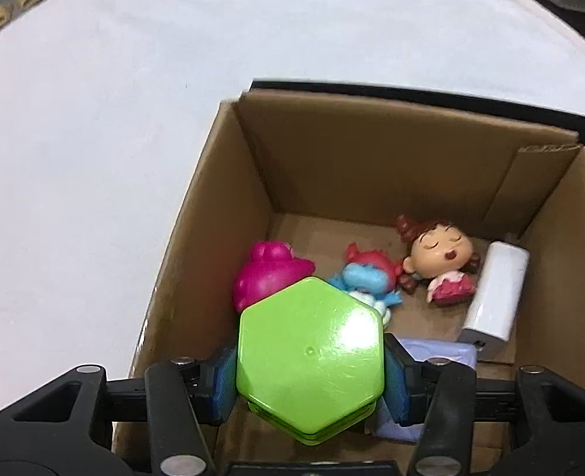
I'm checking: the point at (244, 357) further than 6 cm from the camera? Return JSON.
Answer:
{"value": true}
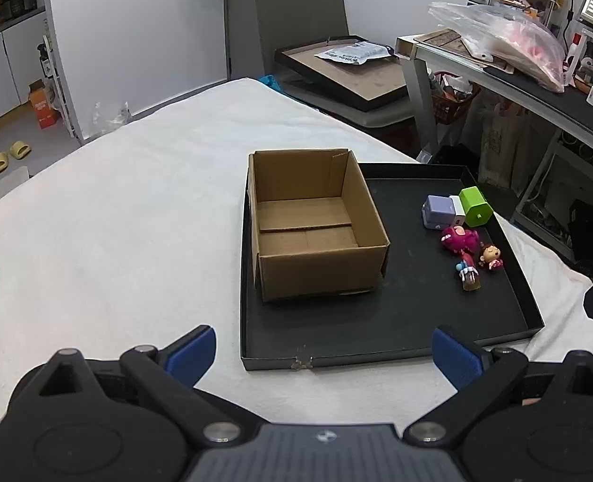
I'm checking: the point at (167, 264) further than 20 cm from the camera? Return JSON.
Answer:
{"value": true}
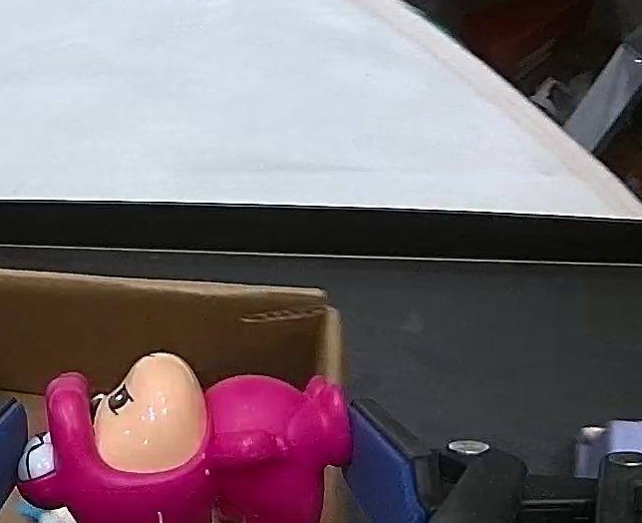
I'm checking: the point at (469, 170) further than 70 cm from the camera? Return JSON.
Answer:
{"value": false}
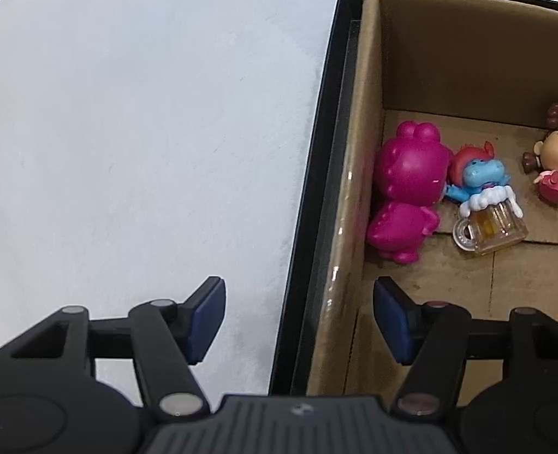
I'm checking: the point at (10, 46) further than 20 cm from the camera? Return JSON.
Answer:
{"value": true}
